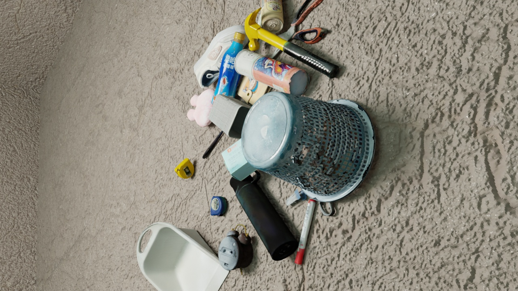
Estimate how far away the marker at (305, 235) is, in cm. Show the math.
Opposite edges: (312, 199), (298, 264)
Actual size across the view: about 14.8 cm
Size in the image = sqrt((312 - 298)^2 + (264 - 199)^2) = 66 px
Focal length: about 370 px
Distance from the camera = focal length * actual size / size in the image = 370 * 14.8 / 66 = 83.0 cm
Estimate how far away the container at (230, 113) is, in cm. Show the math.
Opposite edges: (237, 99), (225, 133)
Actual size across the view: about 9.9 cm
Size in the image = sqrt((237 - 225)^2 + (133 - 99)^2) = 36 px
Distance from the camera = focal length * actual size / size in the image = 370 * 9.9 / 36 = 101.8 cm
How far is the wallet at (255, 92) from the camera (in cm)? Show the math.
Opposite edges: (241, 80), (268, 91)
Actual size across the view: about 8.0 cm
Size in the image = sqrt((268 - 241)^2 + (91 - 80)^2) = 29 px
Distance from the camera = focal length * actual size / size in the image = 370 * 8.0 / 29 = 102.1 cm
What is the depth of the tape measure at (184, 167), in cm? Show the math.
Opposite edges: (178, 176), (192, 163)
Actual size across the view: about 6.1 cm
Size in the image = sqrt((192 - 178)^2 + (176 - 163)^2) = 19 px
Distance from the camera = focal length * actual size / size in the image = 370 * 6.1 / 19 = 118.8 cm
